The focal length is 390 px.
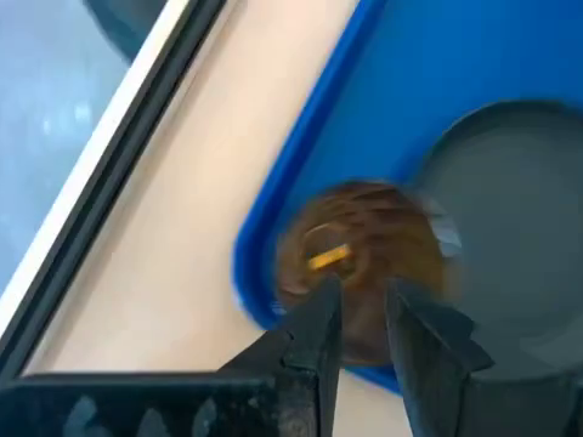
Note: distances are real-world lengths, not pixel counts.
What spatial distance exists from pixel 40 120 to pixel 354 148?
1.193 meters

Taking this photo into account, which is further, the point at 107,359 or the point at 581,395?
the point at 107,359

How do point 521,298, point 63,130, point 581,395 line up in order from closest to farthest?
point 581,395
point 521,298
point 63,130

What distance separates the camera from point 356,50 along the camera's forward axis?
0.397 meters

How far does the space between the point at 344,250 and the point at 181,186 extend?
226 millimetres

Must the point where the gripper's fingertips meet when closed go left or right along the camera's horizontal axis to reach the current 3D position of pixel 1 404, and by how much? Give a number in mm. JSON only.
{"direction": "left", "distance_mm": 46}

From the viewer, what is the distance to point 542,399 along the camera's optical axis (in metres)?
0.038

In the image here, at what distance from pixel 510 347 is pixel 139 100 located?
16.16 inches

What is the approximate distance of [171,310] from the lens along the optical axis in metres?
0.379

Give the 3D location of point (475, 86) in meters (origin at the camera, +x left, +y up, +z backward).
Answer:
(-0.193, 0.139, -0.397)

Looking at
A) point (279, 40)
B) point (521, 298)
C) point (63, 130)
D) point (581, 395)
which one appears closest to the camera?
point (581, 395)

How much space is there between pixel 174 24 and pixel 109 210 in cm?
19.7

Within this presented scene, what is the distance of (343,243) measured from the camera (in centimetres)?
22.0

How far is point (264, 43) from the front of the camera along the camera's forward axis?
1.349 ft

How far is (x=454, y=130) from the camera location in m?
0.370

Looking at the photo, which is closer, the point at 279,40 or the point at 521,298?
the point at 521,298

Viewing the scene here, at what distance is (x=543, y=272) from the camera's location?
0.356 metres

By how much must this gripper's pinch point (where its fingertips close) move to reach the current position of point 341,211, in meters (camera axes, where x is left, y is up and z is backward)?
(-0.009, 0.024, -0.119)

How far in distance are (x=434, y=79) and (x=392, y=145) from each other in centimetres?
8.6

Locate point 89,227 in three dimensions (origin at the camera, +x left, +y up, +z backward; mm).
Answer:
(188, -9, -385)

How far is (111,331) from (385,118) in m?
0.333

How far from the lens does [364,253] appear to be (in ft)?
0.716

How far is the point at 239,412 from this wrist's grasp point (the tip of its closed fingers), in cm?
7.7

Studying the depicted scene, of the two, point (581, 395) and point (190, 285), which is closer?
point (581, 395)

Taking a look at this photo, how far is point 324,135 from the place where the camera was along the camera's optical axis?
392 mm

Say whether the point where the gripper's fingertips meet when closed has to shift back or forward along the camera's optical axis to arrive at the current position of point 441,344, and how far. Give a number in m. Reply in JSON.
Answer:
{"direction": "back", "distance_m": 0.044}

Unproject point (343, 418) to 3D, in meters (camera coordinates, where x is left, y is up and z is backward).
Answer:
(-0.047, -0.182, -0.352)
